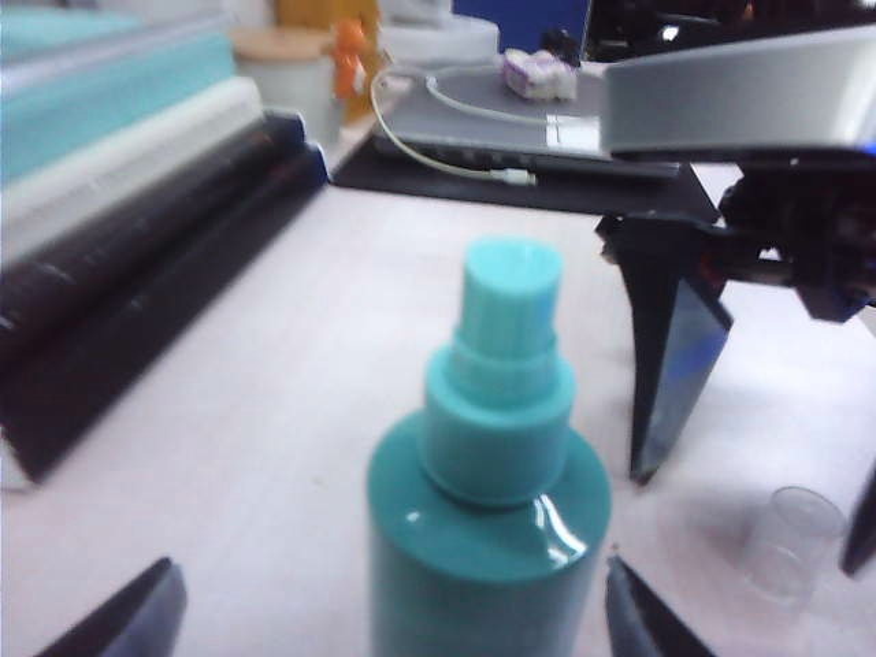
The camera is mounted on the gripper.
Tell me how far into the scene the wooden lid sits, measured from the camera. I'd estimate 17.0 inches.
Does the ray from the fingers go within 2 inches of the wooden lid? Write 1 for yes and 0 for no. 0
